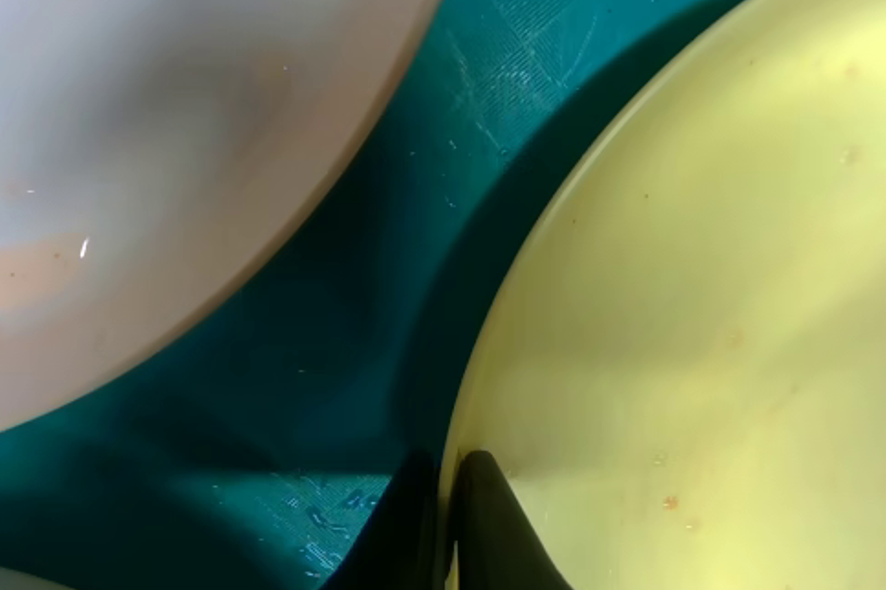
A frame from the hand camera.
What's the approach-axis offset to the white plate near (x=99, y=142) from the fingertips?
1.3 centimetres
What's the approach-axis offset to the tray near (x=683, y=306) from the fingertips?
1.7 centimetres
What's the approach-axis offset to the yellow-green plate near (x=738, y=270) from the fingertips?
2.0 centimetres
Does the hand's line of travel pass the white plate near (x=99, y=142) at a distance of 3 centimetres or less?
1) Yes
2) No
2) No
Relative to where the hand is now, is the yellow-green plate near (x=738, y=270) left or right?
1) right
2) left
1) right
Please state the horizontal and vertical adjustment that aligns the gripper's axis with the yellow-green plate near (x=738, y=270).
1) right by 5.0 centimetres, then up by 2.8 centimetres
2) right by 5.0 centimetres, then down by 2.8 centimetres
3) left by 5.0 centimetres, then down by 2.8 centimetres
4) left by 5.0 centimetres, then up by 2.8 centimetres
1) right by 5.0 centimetres, then up by 2.8 centimetres
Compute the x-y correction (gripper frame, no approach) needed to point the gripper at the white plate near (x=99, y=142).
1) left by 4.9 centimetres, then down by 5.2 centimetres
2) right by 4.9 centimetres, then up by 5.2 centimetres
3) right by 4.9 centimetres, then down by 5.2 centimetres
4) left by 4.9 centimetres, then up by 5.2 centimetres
4) left by 4.9 centimetres, then up by 5.2 centimetres
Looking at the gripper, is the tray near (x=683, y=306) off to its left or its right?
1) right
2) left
1) right
